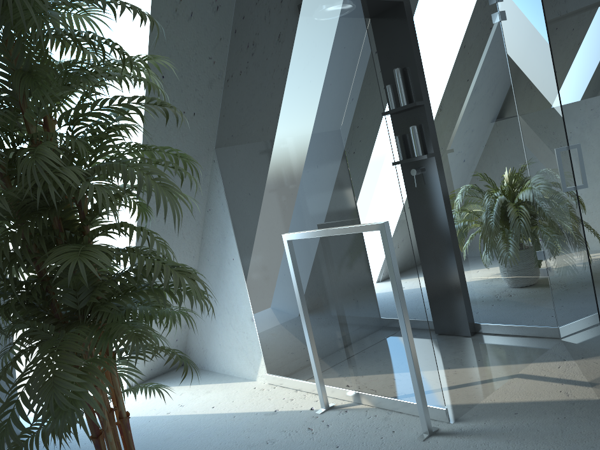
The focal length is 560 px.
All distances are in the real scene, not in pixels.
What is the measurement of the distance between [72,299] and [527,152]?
2.20 metres

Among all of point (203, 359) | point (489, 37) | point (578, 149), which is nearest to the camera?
point (578, 149)

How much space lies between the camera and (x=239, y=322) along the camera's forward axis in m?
3.32

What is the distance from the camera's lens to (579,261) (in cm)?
207

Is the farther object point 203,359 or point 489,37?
point 203,359

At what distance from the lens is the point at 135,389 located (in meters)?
2.07

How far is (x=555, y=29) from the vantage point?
4.68 metres

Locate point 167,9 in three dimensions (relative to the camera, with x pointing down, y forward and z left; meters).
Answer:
(-0.95, 2.52, 0.59)

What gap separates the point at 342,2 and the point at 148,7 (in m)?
0.87

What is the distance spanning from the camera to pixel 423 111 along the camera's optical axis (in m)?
3.18

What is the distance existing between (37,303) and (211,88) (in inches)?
63.5

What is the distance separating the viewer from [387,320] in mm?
2417

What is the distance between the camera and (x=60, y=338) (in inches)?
64.3

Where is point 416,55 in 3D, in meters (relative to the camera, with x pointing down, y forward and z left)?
(-0.94, 3.16, -0.65)

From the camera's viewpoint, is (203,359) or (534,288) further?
(203,359)

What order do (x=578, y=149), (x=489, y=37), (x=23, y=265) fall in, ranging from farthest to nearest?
(x=489, y=37)
(x=578, y=149)
(x=23, y=265)

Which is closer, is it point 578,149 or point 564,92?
point 578,149

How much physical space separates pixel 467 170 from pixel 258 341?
151cm

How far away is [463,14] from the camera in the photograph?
2946 mm

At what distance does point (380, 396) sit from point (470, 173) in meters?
1.33

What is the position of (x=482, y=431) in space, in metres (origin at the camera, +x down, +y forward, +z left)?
(0.79, 2.16, -0.70)

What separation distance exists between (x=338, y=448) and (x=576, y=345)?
3.76 ft

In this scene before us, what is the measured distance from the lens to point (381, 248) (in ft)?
7.73
